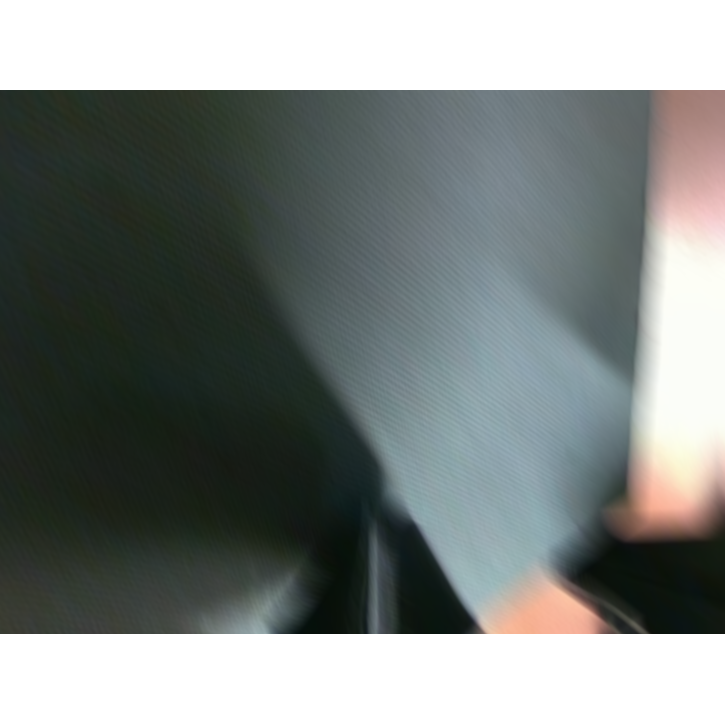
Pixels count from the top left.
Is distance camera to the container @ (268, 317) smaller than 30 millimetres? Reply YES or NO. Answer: NO
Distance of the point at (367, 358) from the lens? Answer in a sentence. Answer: I'd estimate 92 millimetres.
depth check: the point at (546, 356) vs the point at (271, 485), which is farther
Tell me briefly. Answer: Farther: the point at (546, 356)
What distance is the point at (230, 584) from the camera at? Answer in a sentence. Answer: I'd say 84 millimetres.
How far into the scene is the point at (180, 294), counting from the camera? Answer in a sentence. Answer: The camera is 75 millimetres from the point at (180, 294).
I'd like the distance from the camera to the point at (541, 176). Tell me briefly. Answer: 101 millimetres, roughly.
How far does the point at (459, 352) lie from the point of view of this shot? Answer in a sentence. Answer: The camera is 103 millimetres from the point at (459, 352).
